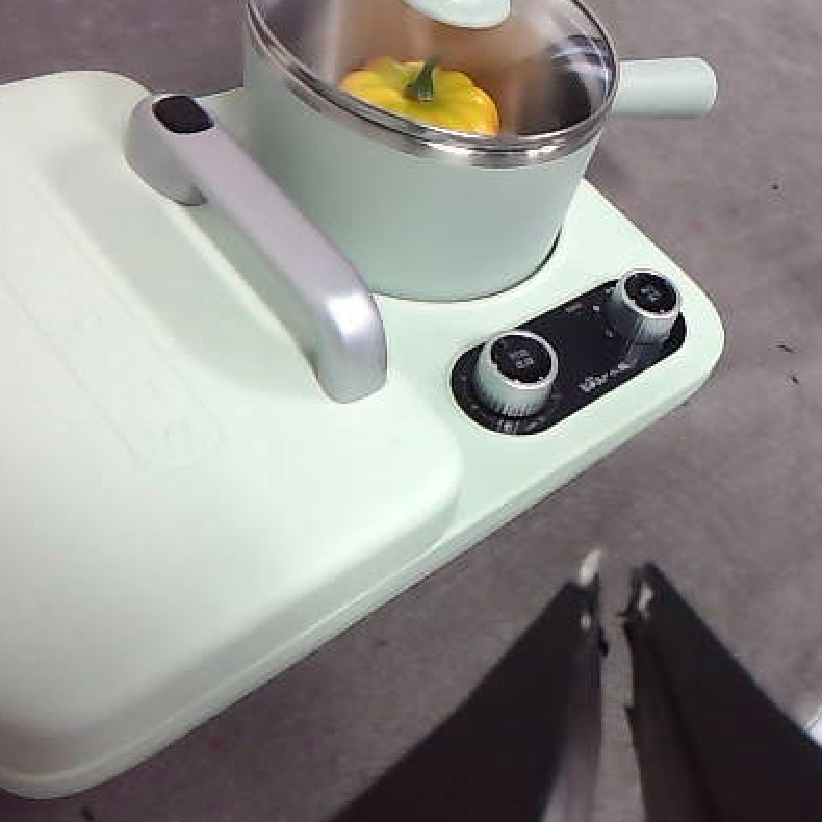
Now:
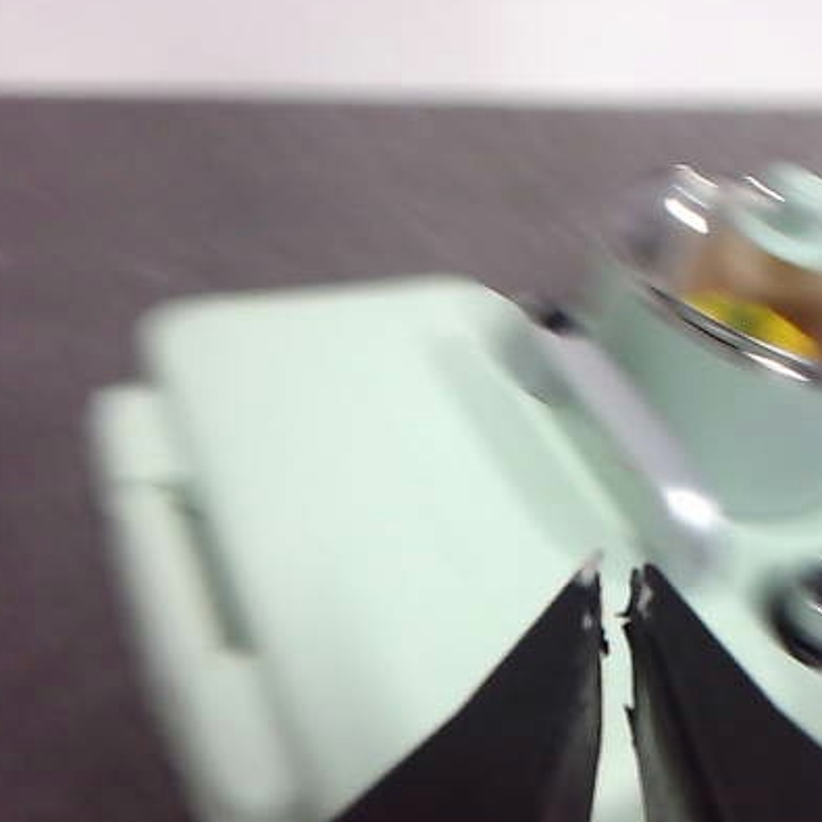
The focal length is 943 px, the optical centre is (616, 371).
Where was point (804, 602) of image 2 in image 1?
[501, 378]
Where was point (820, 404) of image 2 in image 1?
[489, 183]
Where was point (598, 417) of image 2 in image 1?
[249, 227]
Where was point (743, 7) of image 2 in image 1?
out of view
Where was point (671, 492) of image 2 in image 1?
[333, 299]
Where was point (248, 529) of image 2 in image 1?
out of view
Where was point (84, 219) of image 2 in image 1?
out of view
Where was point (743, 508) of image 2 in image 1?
[437, 287]
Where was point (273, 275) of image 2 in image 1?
out of view
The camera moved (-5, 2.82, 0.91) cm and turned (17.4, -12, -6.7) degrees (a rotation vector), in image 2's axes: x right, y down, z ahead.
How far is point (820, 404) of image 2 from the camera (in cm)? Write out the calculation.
Match in image 1: (489, 183)
Lens distortion: small
Corrected for the turn = (489, 183) rotated by (-17.4, 12, 6.7) degrees = (695, 471)
Shift in x = 695 − 820 = -125 px
Pixels from centre = 695 − 616 = 79 px
Depth = (focal length × move right − pixels from centre × move ahead) / shift = (943 × (-5) − 79 × 0.91) / (-125) = (-4715 − 71.89) / (-125) = -4786.89 / (-125) = 38.3 cm
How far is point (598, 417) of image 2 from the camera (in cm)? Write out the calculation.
Match in image 1: (249, 227)
Lens distortion: small
Corrected for the turn = (249, 227) rotated by (-17.4, 12, 6.7) degrees = (466, 488)
Shift in x = 466 − 598 = -132 px
Pixels from centre = 466 − 616 = -150 px
Depth = (focal length × move right − pixels from centre × move ahead) / shift = (943 × (-5) − (-150) × 0.91) / (-132) = (-4715 − (-136.5)) / (-132) = -4578.5 / (-132) = 34.7 cm
